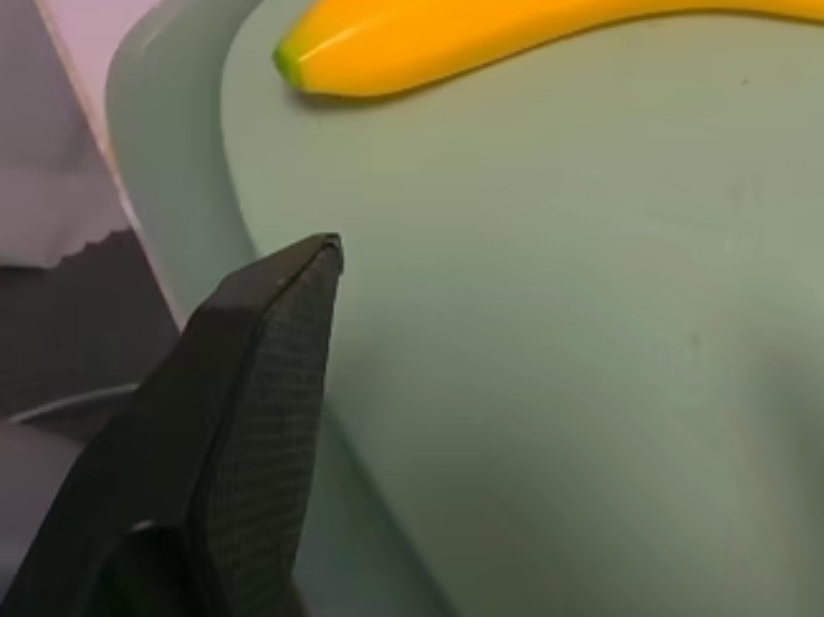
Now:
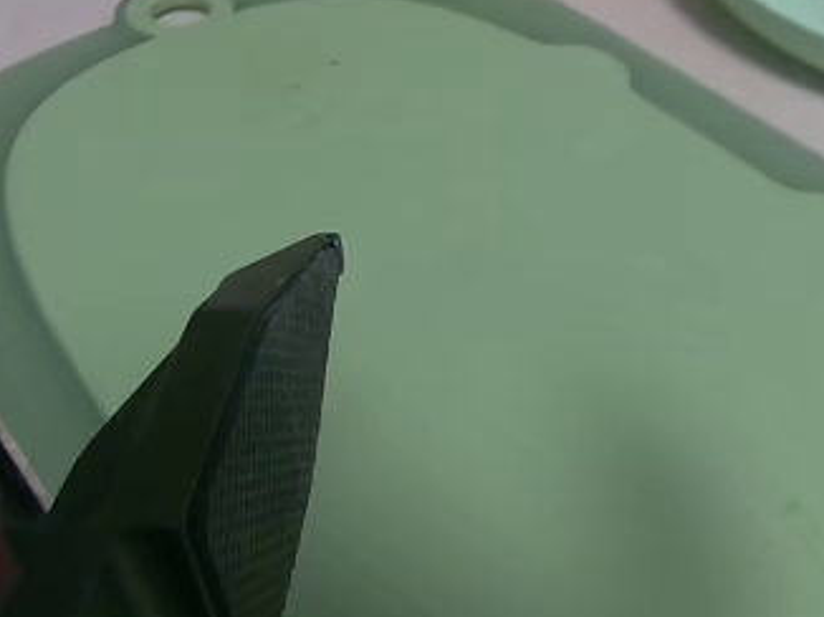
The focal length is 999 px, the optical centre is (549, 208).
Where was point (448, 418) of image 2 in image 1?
[693, 398]
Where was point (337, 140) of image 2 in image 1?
[578, 58]
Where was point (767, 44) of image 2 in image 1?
out of view
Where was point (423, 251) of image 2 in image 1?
[671, 193]
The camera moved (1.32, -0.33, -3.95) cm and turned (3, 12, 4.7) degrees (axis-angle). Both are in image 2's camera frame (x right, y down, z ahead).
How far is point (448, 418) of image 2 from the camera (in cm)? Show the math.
In image 1: (693, 398)
Lens distortion: small
With the camera's turn undone = (693, 398) rotated by (-3, -12, -4.7) degrees = (501, 447)
Parallax in x = 501 - 448 = 53 px
Pixels from centre = 501 - 549 = -48 px
Depth = (focal length · move right - pixels from centre · move ahead) / parallax = (999 · 1.32 - (-48) · (-3.95)) / 53 = (1318.68 - 189.6) / 53 = 1129.08 / 53 = 21.3 cm
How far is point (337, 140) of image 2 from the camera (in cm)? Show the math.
In image 1: (578, 58)
Lens distortion: small
With the camera's turn undone = (578, 58) rotated by (-3, -12, -4.7) degrees = (357, 116)
Parallax in y = 116 - 140 = -24 px
Pixels from centre = 116 - 208 = -92 px
Depth = (focal length · move down - pixels from centre · move ahead) / parallax = (999 · (-0.33) - (-92) · (-3.95)) / (-24) = (-329.67 - 363.4) / (-24) = -693.07 / (-24) = 28.9 cm
